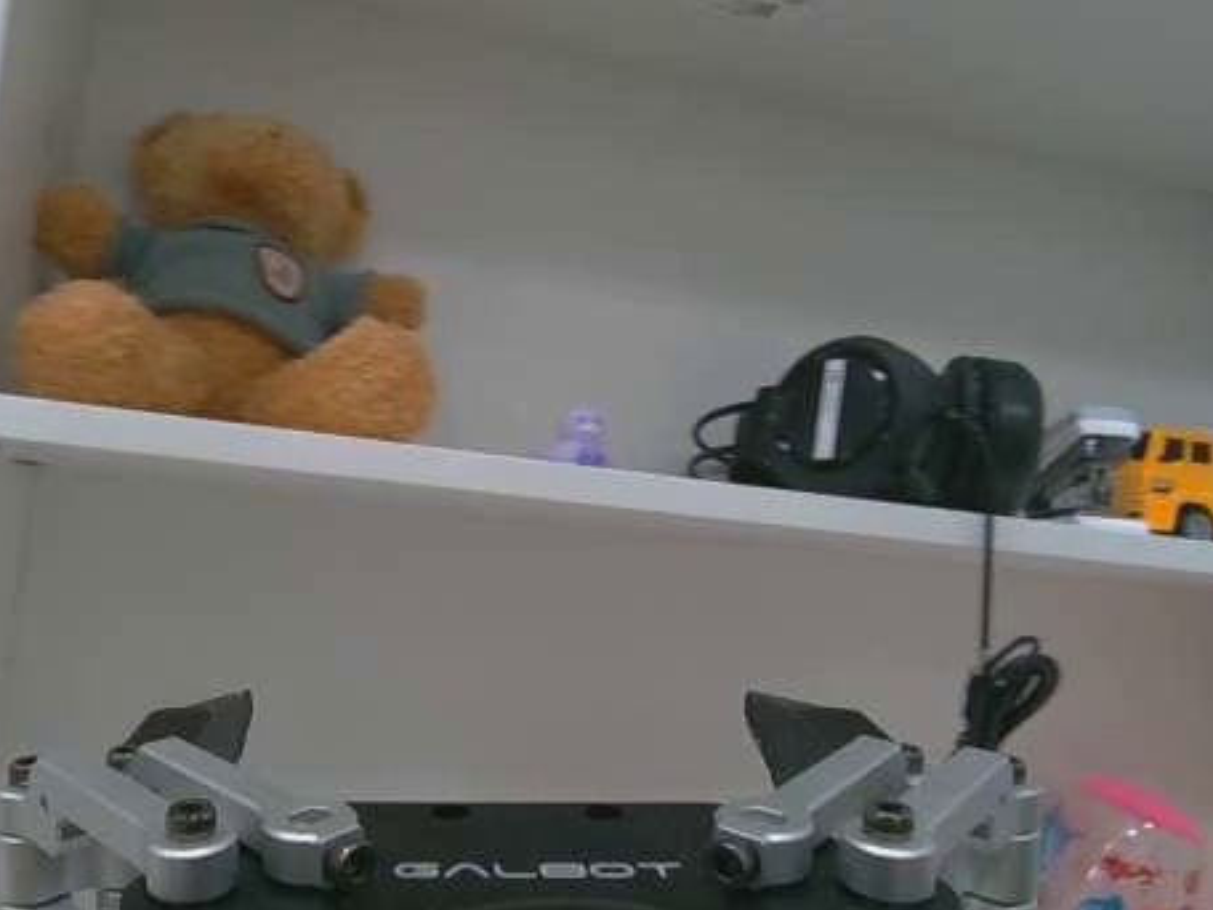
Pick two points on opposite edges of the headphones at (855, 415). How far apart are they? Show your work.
Actual size ≈ 16.5 cm
Edge pixels: (739, 401), (1037, 439)
Apparent size = √((1037 − 739)² + (439 − 401)²) = 300 px
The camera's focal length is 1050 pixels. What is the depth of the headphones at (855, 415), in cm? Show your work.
Depth = focal length × actual size ÷ apparent size = 1050 × 16.5 ÷ 300 = 57.8 cm
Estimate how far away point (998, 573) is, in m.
0.81
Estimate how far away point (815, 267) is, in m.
0.80
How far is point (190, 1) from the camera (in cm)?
69.2
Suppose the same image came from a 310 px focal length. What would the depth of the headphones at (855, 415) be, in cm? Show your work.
Depth = focal length × actual size ÷ apparent size = 310 × 16.5 ÷ 300 = 17.1 cm
